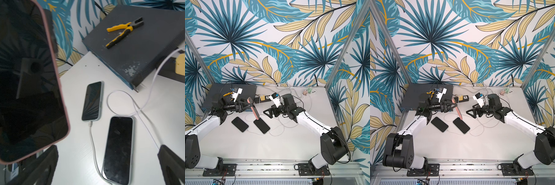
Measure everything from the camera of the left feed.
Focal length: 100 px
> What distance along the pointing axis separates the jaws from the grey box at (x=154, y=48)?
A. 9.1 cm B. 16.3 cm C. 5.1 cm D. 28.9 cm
D
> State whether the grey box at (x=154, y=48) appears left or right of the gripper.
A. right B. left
A
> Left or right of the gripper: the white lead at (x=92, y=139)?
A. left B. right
A
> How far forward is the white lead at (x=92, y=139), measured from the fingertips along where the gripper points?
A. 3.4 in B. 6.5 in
B
